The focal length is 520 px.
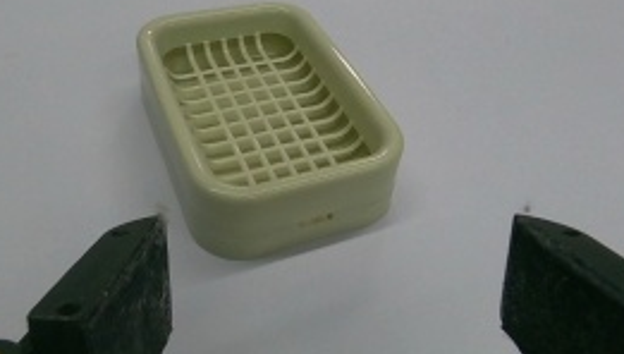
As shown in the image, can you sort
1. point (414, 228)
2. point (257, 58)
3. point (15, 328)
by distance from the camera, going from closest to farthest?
point (15, 328), point (414, 228), point (257, 58)

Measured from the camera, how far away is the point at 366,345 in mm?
173

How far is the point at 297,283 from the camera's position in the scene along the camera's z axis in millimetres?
188

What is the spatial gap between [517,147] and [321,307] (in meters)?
0.135

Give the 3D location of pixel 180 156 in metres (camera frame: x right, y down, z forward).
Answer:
(-0.048, -0.007, 0.187)

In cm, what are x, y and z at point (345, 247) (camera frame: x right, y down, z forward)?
(1.3, 2.8, 20.2)

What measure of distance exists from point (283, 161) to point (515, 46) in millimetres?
185

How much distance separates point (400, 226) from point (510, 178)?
0.063 metres

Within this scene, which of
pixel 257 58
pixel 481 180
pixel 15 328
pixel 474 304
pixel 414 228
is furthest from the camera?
pixel 257 58

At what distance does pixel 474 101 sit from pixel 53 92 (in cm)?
21.2

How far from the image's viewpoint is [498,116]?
27.2 cm

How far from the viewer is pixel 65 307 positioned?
6.7 centimetres

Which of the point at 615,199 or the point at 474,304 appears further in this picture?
the point at 615,199

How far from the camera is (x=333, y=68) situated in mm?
234

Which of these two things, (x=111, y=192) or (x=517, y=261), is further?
(x=111, y=192)

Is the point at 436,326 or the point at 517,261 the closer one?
the point at 517,261

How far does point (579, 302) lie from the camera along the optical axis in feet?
0.267

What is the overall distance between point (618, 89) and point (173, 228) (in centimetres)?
25.5

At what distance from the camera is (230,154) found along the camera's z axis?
21.5cm

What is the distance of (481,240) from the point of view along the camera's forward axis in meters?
0.213

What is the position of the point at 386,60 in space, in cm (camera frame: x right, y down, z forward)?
(4.1, -6.4, 29.6)

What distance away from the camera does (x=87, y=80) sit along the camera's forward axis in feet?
0.841
